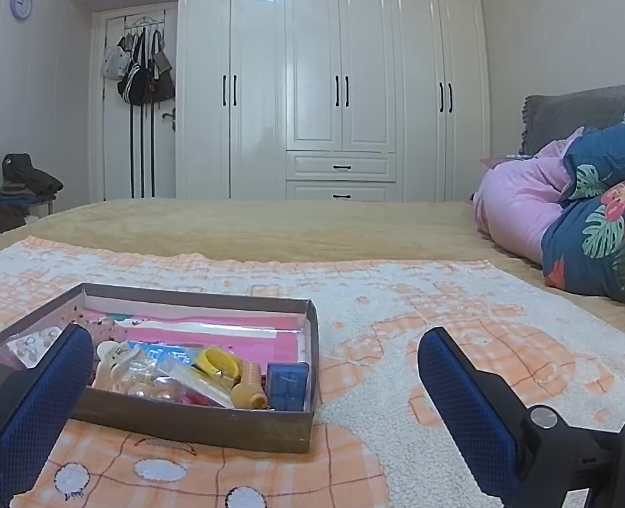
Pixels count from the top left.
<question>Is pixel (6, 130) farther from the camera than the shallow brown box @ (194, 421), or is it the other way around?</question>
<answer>Pixel (6, 130).</answer>
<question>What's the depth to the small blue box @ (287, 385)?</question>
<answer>About 29.8 centimetres.</answer>
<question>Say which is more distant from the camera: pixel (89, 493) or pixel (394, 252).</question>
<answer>Pixel (394, 252).</answer>
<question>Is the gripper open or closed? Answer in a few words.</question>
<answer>It is wide open.</answer>
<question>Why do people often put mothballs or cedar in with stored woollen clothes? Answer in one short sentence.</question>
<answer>They help keep away moths whose larvae eat wool.</answer>
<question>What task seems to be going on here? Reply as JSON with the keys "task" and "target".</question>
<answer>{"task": "picking up or sorting small items", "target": "the shallow open box on the bed"}</answer>
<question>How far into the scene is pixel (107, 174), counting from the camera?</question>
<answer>About 320.3 centimetres.</answer>
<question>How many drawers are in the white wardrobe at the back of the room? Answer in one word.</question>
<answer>Two</answer>
